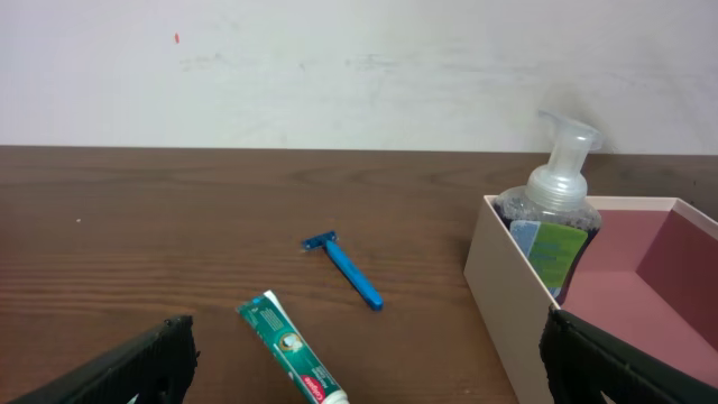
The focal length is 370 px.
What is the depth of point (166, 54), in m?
0.520
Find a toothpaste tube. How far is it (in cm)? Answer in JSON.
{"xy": [263, 312], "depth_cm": 29.9}
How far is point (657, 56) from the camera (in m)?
0.573
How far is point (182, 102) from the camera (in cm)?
55.8
